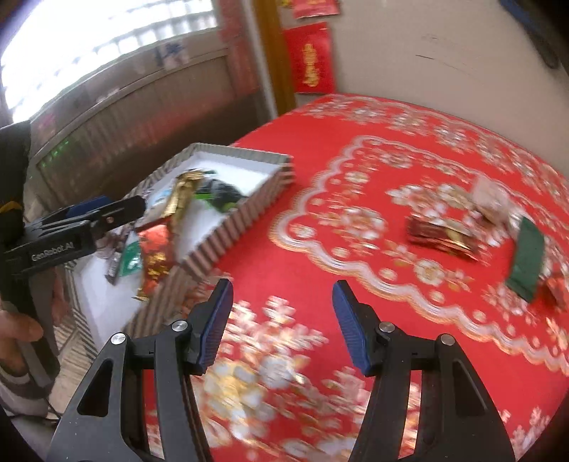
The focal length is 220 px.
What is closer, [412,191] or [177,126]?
[412,191]

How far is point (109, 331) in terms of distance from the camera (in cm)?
17.3

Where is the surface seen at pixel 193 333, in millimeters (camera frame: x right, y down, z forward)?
(-34, 39, 73)

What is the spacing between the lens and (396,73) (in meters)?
0.433

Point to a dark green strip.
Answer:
[526, 259]

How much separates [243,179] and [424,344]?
291mm

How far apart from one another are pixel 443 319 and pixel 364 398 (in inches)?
3.56

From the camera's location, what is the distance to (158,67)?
0.358 m

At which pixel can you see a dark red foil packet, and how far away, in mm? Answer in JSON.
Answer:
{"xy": [441, 238], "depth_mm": 173}

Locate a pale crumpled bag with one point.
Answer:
(490, 198)

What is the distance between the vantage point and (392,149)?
1.004ft

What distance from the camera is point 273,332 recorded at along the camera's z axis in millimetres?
161

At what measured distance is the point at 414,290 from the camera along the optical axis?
0.158m

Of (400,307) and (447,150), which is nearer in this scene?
(400,307)

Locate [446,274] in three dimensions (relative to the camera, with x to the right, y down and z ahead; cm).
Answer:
(15.3, 3.9, 15.9)

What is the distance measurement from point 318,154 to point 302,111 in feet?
0.790

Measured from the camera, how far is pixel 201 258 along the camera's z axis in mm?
196

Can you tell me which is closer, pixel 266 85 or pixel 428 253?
pixel 428 253

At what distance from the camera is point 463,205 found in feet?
0.672

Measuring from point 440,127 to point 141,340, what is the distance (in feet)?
1.893
